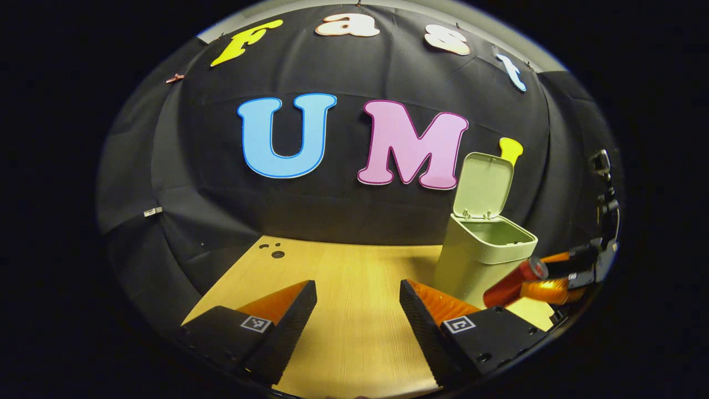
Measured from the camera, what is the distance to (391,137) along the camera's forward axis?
505mm

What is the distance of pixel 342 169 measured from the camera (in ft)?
1.792

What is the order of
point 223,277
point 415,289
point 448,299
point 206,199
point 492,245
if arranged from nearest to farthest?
point 448,299 < point 415,289 < point 492,245 < point 223,277 < point 206,199

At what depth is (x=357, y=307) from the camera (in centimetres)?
40.8

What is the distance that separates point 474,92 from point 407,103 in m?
0.310

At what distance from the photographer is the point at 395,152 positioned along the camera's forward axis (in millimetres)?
528

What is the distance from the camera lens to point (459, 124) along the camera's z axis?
1.598 ft

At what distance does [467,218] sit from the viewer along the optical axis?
1.417 feet

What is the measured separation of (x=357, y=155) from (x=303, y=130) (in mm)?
190

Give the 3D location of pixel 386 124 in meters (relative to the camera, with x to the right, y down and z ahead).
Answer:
(0.092, -0.276, 0.486)

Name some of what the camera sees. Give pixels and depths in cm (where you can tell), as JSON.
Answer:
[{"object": "bin", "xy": [476, 260], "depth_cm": 29.4}, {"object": "wooden table", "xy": [354, 288], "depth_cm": 48.1}, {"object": "can", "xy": [512, 282]}]

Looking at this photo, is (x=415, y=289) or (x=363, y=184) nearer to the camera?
(x=415, y=289)

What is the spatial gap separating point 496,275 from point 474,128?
1.807 ft

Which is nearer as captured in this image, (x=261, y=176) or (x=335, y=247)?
(x=261, y=176)

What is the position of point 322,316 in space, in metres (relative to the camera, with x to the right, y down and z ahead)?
(-0.089, 0.326, 0.364)

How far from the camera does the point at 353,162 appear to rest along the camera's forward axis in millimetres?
538

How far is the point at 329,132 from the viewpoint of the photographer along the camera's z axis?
19.24 inches

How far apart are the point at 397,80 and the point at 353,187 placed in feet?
1.436
